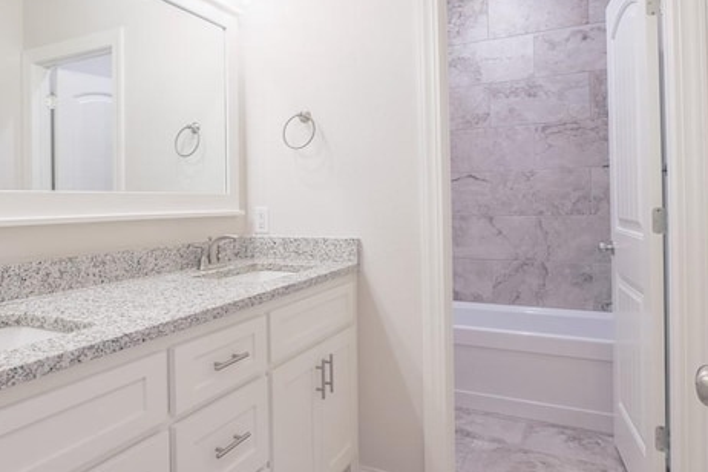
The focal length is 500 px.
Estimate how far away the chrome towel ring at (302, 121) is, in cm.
208.0
